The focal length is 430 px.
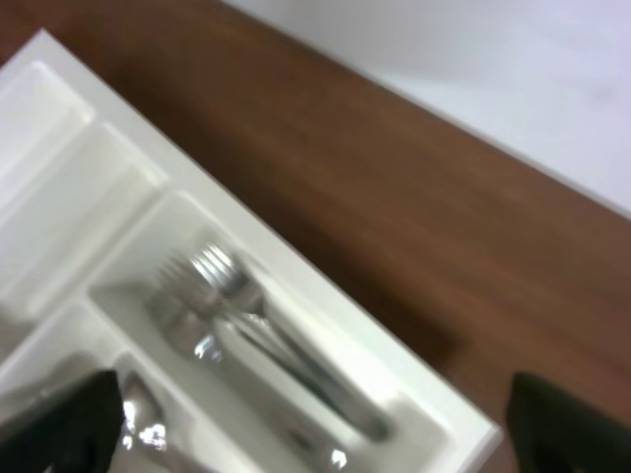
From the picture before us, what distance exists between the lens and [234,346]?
0.315m

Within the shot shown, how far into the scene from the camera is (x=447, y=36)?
27.4cm

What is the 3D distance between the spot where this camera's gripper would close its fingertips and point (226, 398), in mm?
223

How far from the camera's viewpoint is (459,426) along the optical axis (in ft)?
0.843

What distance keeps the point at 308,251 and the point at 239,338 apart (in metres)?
0.083

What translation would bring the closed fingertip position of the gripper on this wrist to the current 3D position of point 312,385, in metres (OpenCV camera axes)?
(-0.001, 0.073, 0.212)

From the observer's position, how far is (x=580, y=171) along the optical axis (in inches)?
12.36

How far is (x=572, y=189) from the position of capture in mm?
329

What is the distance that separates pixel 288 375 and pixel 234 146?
0.186 metres

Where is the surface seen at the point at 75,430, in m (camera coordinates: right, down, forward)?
(-0.044, 0.035, 0.076)

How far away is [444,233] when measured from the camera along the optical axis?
328 millimetres

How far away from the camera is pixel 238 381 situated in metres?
0.309

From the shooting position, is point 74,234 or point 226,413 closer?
point 226,413

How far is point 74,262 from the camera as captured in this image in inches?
13.37

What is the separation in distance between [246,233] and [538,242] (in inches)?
8.58

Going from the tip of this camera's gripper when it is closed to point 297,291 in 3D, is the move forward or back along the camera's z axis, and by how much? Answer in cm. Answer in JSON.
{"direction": "forward", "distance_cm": 18.6}

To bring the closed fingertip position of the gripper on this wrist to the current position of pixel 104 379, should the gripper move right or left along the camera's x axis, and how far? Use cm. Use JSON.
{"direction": "left", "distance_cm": 4.2}

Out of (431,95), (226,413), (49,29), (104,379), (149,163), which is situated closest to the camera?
(104,379)

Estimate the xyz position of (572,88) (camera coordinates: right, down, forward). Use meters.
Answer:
(0.155, -0.089, 0.256)

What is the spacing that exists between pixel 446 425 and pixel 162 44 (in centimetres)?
37.6

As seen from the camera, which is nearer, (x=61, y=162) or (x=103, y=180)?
(x=61, y=162)

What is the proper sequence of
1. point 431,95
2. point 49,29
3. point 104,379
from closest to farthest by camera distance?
point 104,379 < point 431,95 < point 49,29

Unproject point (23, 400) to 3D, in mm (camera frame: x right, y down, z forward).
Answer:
(-207, 116, 296)

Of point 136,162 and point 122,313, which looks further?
point 136,162

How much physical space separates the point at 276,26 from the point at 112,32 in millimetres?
150

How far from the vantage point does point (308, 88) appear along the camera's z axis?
358 mm

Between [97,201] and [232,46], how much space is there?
0.575 ft
